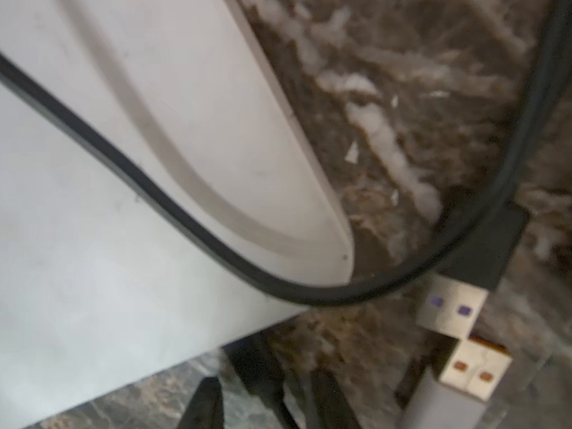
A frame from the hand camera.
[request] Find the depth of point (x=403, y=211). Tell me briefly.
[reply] About 3.2 inches.
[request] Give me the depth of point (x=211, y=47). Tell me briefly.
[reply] Approximately 2.4 inches.
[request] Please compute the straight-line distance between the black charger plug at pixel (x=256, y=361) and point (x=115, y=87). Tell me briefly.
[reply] I get 2.6 inches.
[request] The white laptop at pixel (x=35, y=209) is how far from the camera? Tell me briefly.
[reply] Around 3.1 inches.
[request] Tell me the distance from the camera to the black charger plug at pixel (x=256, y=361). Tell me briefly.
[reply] Approximately 3.7 inches.
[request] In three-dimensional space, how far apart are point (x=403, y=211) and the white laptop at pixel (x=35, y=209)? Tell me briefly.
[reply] Estimated: 3.1 inches.
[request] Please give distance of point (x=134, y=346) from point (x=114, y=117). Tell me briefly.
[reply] About 2.0 inches, straight-line.
